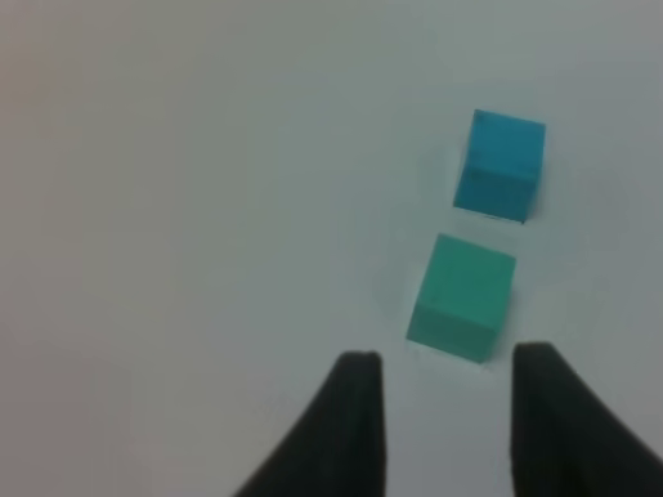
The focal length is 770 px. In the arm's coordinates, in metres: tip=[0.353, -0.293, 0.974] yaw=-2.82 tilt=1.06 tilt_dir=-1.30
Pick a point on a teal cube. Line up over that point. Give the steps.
Teal cube: pixel (461, 296)
Going straight down, the gripper lands: below the picture
Offset right in the picture ≈ 0.040 m
Offset up in the picture ≈ 0.134 m
Picture right, in the arm's axes = (cos(yaw), sin(yaw)) = (cos(-2.82), sin(-2.82)) = (-0.949, -0.316)
Picture up, in the arm's axes = (-sin(yaw), cos(yaw)) = (0.316, -0.949)
Move = offset right · picture right + offset up · picture up = 0.040 · (-0.949, -0.316) + 0.134 · (0.316, -0.949) = (0.004, -0.140) m
New position = tip + move = (0.353, -0.293) + (0.004, -0.140) = (0.357, -0.433) m
Distance to move = √(0.004² + (-0.140)²) = 0.140 m
Lined up to begin with (within 0.02 m)? 0.140 ≥ 0.02, so no
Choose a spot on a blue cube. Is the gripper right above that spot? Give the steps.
Blue cube: pixel (502, 166)
Going straight down, the gripper lands: below the picture
Offset right in the picture ≈ 0.063 m
Offset up in the picture ≈ 0.212 m
Picture right, in the arm's axes = (cos(yaw), sin(yaw)) = (cos(-2.82), sin(-2.82)) = (-0.949, -0.316)
Picture up, in the arm's axes = (-sin(yaw), cos(yaw)) = (0.316, -0.949)
Move = offset right · picture right + offset up · picture up = 0.063 · (-0.949, -0.316) + 0.212 · (0.316, -0.949) = (0.007, -0.221) m
New position = tip + move = (0.353, -0.293) + (0.007, -0.221) = (0.360, -0.514) m
Distance to move = √(0.007² + (-0.221)²) = 0.221 m
Lined up (within 0.02 m)? 0.221 ≥ 0.02, so no
